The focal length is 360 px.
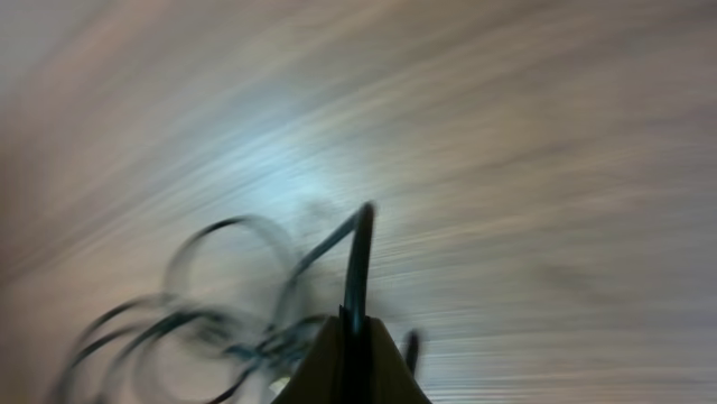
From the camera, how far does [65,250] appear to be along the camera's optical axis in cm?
56.1

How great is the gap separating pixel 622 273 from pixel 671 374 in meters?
0.076

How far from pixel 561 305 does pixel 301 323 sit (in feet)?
0.801

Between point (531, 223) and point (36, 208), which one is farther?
point (36, 208)

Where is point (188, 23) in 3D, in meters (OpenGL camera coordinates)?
(-0.186, 0.199, -0.404)

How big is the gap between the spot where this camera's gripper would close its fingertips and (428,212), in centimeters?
22.9

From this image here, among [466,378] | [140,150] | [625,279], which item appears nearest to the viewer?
[625,279]

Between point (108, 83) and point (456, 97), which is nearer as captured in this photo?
point (456, 97)

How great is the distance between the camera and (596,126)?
0.255 m

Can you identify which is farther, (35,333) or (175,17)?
(35,333)

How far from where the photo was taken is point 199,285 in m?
0.442

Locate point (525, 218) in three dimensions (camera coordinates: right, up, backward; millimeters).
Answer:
(133, -13, -281)

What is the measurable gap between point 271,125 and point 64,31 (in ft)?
1.127

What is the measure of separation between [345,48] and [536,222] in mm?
220

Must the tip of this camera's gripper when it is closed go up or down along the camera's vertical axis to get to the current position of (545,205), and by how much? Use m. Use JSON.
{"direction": "up", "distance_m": 0.031}

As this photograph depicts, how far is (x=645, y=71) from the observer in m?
0.240

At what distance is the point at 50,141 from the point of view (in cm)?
54.7

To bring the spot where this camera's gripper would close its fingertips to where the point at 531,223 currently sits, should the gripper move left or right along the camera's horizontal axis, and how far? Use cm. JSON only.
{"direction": "right", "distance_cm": 13.7}

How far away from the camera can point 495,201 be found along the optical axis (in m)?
0.289

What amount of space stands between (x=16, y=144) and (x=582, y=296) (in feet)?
2.650

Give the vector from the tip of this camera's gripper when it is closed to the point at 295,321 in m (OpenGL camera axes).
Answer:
(-0.063, -0.093, -0.291)

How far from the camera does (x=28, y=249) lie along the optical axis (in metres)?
0.609

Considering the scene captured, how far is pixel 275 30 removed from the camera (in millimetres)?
358

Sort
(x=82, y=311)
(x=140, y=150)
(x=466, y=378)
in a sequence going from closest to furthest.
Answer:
(x=466, y=378), (x=140, y=150), (x=82, y=311)

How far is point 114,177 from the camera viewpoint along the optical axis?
1.610 ft

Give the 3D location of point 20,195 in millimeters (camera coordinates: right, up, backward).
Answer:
(-558, 9, -601)

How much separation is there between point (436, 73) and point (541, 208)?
13.5 centimetres
